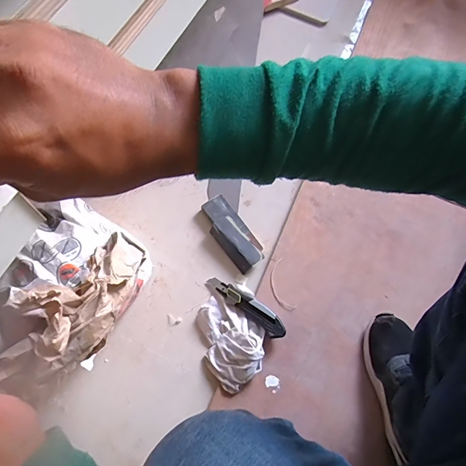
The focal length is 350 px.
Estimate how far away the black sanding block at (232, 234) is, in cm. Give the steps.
Edge pixels: (207, 201), (255, 264)
Actual size parallel to the image plane ≈ 16.4 cm
Apparent size = √((255 − 207)² + (264 − 201)²) = 79 px
Distance = focal length × actual size / apparent size = 350 × 16.4 / 79 = 72.7 cm
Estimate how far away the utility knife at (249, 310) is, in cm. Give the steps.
Edge pixels: (213, 277), (284, 335)
Actual size parallel to the image plane ≈ 17.4 cm
Apparent size = √((284 − 213)² + (335 − 277)²) = 92 px
Distance = focal length × actual size / apparent size = 350 × 17.4 / 92 = 66.2 cm
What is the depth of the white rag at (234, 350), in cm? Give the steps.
Edge pixels: (199, 309), (261, 370)
Actual size parallel to the image plane ≈ 15.7 cm
Apparent size = √((261 − 199)² + (370 − 309)²) = 87 px
Distance = focal length × actual size / apparent size = 350 × 15.7 / 87 = 63.2 cm
